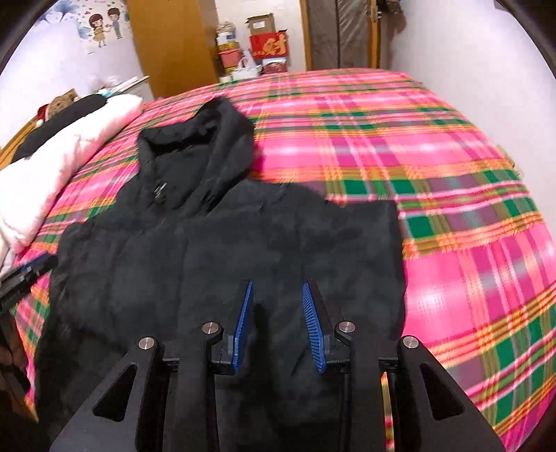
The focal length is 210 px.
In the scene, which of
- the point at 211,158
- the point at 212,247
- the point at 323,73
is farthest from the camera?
the point at 323,73

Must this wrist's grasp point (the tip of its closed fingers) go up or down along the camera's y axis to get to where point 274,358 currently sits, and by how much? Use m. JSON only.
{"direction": "down", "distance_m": 0.059}

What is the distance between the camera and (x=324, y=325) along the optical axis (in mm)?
78

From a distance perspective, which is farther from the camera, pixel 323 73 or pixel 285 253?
pixel 323 73

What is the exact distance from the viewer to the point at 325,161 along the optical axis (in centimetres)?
33.7

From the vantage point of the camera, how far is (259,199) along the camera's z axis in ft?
0.80

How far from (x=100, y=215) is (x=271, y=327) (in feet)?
1.17

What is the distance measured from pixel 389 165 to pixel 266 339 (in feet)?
1.04

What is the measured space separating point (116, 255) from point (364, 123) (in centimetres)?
52.7

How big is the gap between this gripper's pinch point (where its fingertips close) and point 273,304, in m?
0.04

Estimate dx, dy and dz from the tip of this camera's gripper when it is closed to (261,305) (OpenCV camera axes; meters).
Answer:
(-0.014, 0.023, 0.039)

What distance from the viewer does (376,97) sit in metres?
0.49

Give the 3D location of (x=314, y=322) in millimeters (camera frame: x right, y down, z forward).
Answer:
(17, 39, 87)

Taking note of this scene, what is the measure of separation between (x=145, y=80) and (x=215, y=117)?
1543mm

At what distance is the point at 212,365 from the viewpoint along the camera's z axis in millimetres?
63

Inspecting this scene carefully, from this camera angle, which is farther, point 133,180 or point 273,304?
point 133,180

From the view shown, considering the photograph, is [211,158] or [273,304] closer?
[273,304]

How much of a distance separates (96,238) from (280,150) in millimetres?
359

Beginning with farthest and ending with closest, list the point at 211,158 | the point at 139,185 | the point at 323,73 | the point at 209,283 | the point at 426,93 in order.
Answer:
the point at 323,73, the point at 426,93, the point at 139,185, the point at 211,158, the point at 209,283

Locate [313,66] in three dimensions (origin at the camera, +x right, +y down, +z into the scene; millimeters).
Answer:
(476, -2137, 2093)

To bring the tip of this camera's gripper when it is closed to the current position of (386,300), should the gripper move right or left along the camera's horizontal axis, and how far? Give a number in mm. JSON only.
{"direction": "right", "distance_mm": 85}

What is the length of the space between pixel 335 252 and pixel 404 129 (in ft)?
1.22

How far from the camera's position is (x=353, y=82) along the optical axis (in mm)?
600

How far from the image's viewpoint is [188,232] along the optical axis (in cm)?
23.1

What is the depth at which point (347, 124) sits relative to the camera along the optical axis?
41.4 centimetres

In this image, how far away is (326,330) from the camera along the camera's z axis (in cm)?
7.5

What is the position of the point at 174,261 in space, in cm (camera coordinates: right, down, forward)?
(-11.0, 3.1, 21.1)
